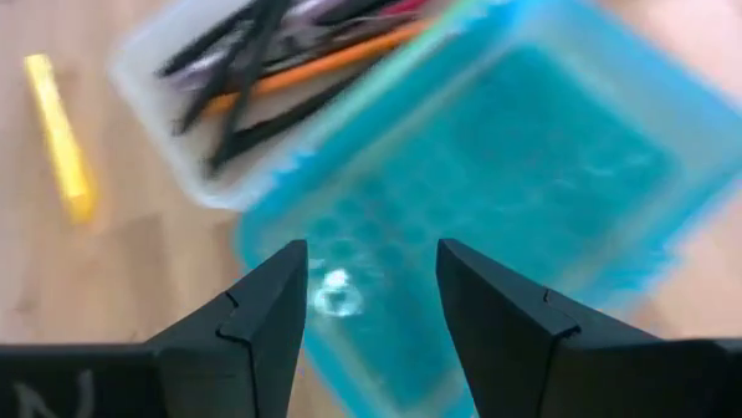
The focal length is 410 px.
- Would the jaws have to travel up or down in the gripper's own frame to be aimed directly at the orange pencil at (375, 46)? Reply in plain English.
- For pointing at the orange pencil at (375, 46), the required vertical shift in the tool frame is up.
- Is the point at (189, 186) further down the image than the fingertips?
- No.
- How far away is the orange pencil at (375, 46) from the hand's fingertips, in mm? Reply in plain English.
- The distance from the fingertips to the orange pencil at (375, 46) is 152 mm.
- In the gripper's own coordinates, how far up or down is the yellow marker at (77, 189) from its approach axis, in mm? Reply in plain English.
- The gripper's vertical error to the yellow marker at (77, 189), expressed in its own frame, is 26 mm down.
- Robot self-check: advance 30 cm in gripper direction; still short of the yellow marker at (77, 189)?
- No
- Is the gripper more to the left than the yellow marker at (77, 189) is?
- No
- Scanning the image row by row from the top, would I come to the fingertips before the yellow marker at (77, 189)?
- No.
